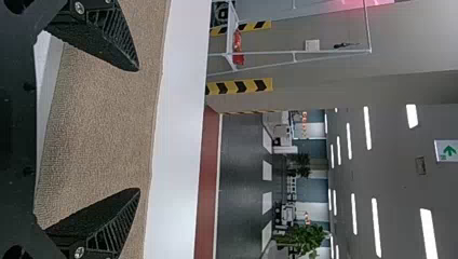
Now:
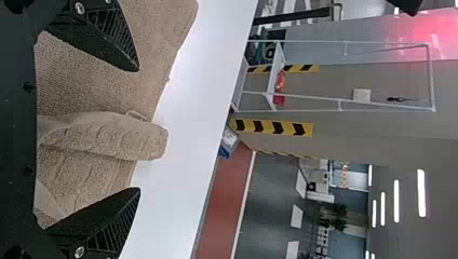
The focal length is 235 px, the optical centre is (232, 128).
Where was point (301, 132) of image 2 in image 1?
[263, 87]
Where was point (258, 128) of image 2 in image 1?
[222, 90]
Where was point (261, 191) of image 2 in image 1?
[233, 152]
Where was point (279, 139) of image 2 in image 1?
[243, 98]
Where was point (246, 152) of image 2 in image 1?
[214, 116]
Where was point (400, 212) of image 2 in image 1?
[352, 149]
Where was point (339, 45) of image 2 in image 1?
[287, 0]
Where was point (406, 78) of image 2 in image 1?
[348, 25]
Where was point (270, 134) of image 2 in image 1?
[234, 94]
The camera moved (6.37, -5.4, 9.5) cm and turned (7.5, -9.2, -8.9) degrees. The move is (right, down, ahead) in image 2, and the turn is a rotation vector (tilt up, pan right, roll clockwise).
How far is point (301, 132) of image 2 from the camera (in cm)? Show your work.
Match in image 1: (263, 87)
Lens distortion: small
Corrected for the turn = (263, 87) rotated by (-7.5, 9.2, 8.9) degrees = (306, 126)
Disparity in y = 126 - 132 = -6 px, too small to triangulate
Depth by eye ≈ 204.2 cm
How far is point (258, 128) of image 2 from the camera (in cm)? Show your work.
Match in image 1: (222, 90)
Lens distortion: small
Corrected for the turn = (222, 90) rotated by (-7.5, 9.2, 8.9) degrees = (263, 123)
Disparity in x = 263 - 258 = 5 px, too small to triangulate
Depth by eye ≈ 222.3 cm
